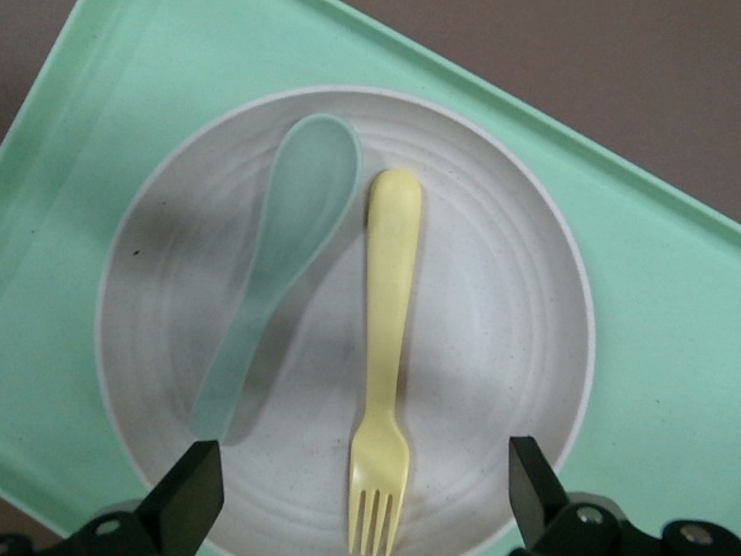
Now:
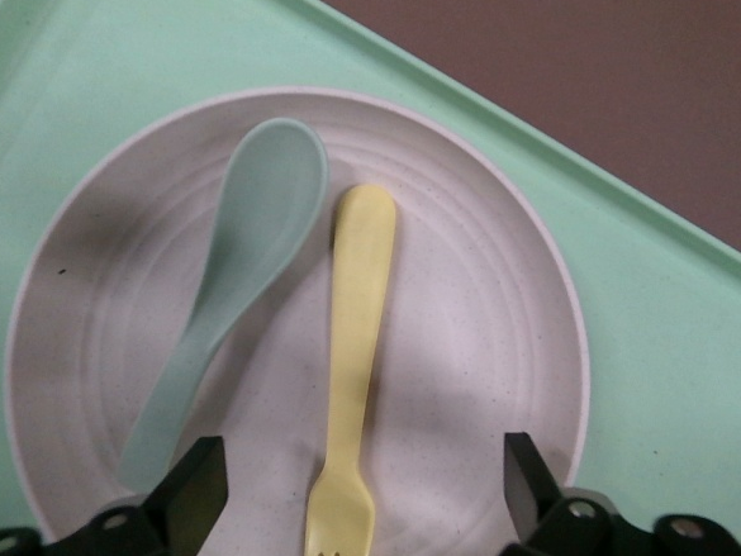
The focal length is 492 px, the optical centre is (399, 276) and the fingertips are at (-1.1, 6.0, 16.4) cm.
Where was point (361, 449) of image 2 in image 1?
[396, 402]
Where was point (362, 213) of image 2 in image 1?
[392, 195]
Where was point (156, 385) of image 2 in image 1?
[219, 348]
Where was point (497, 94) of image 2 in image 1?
[508, 83]
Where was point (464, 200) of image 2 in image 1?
[481, 180]
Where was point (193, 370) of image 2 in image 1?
[250, 335]
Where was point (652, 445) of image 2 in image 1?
[653, 394]
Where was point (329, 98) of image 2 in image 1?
[361, 94]
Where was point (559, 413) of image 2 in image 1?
[569, 365]
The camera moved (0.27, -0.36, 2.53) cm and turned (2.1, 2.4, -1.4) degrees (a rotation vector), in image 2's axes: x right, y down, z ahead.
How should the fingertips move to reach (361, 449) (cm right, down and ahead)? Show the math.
Match in image 1: (396, 402)
Lens distortion: small
Corrected for the turn = (396, 402) rotated by (-2.1, -2.4, 1.4) degrees = (372, 421)
Parallax in y = 421 - 449 = -28 px
Pixels from centre = 421 - 276 = 145 px
Depth = (focal length * move down - pixels from centre * move ahead) / parallax = (492 * (-0.36) - 145 * 2.53) / (-28) = (-177.12 - 366.85) / (-28) = -543.97 / (-28) = 19.4 cm
Right of the camera = (x - centre x) * depth / focal length = (361 - 399) * 19.4 / 492 = -1.5 cm
Down from the camera = (y - centre y) * depth / focal length = (449 - 276) * 19.4 / 492 = 6.8 cm
Offset = (right, down, depth) - fingertips = (-1.5, 6.8, 19.4) - (-1.1, 6.0, 16.4) = (-0.4, 0.8, 3.0) cm
If I closed now, would that point be between the fingertips? no
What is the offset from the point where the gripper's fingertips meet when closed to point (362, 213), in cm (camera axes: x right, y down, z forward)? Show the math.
Match in image 1: (392, 195)
Lens distortion: small
Corrected for the turn = (392, 195) rotated by (-2.1, -2.4, 1.4) degrees = (373, 213)
Parallax in x = 373 - 362 = 11 px
Pixels from centre = 373 - 399 = -26 px
Depth = (focal length * move right - pixels from centre * move ahead) / parallax = (492 * 0.27 - (-26) * 2.53) / 11 = (132.84 - (-65.78)) / 11 = 198.62 / 11 = 18.1 cm
Right of the camera = (x - centre x) * depth / focal length = (362 - 399) * 18.1 / 492 = -1.4 cm
Down from the camera = (y - centre y) * depth / focal length = (213 - 276) * 18.1 / 492 = -2.3 cm
Offset = (right, down, depth) - fingertips = (-1.4, -2.3, 18.1) - (-1.1, 6.0, 16.4) = (-0.3, -8.3, 1.7) cm
If I closed now, would that point be between the fingertips? no
